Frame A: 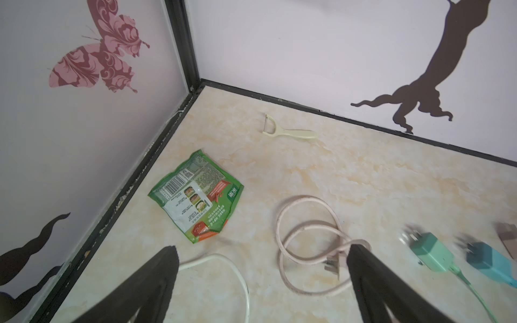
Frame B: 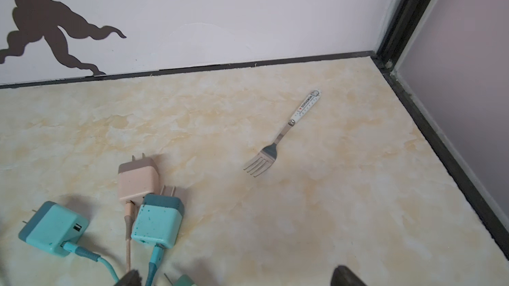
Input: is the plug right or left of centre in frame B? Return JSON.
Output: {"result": "left"}
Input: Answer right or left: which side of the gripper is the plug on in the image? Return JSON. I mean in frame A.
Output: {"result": "right"}
